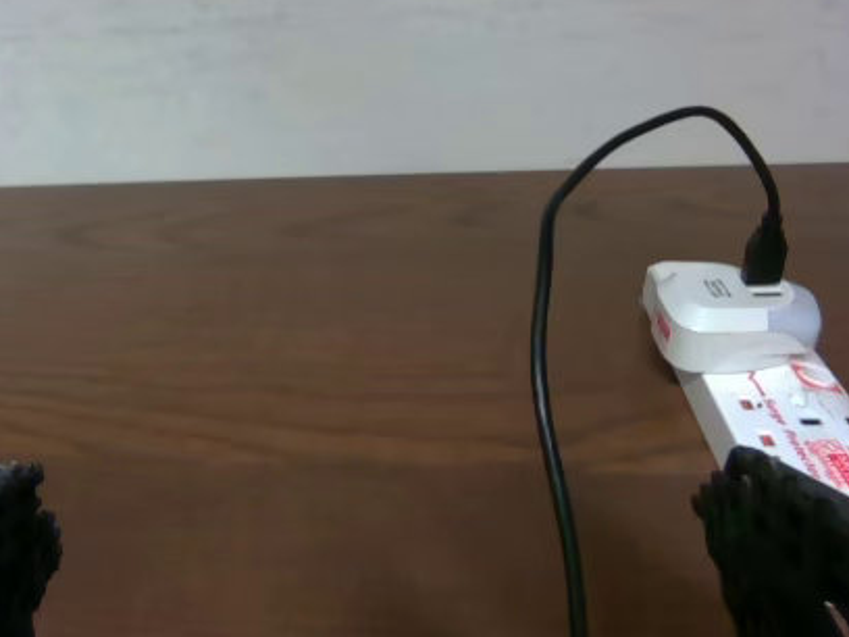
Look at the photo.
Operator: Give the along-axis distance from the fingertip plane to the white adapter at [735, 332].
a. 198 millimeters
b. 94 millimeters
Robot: a.
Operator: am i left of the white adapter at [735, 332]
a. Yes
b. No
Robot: a.
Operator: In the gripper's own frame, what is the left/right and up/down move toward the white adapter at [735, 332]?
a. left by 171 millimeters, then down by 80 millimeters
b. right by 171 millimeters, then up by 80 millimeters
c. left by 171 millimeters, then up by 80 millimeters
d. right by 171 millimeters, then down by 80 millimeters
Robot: d.
